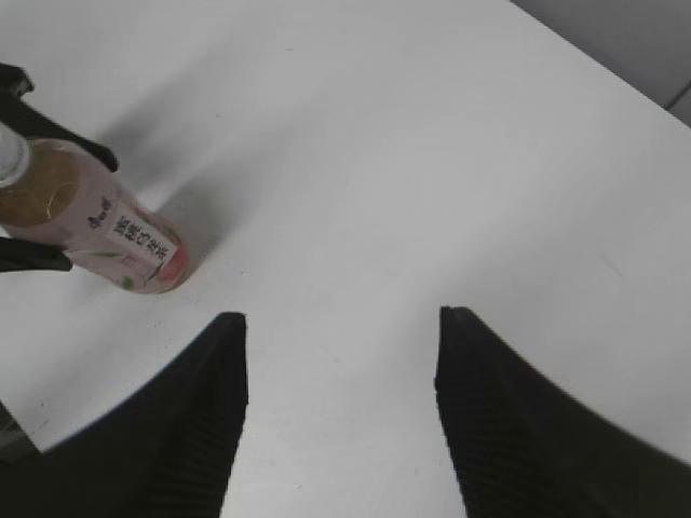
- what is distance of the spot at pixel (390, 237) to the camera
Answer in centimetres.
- about 44.8 centimetres
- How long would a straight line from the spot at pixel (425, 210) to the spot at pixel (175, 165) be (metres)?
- about 0.229 metres
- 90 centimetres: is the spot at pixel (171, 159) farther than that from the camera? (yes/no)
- no
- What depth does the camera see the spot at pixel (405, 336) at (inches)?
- about 16.6 inches
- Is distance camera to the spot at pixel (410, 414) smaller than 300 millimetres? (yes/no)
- no
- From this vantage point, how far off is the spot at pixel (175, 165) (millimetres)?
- about 481 millimetres
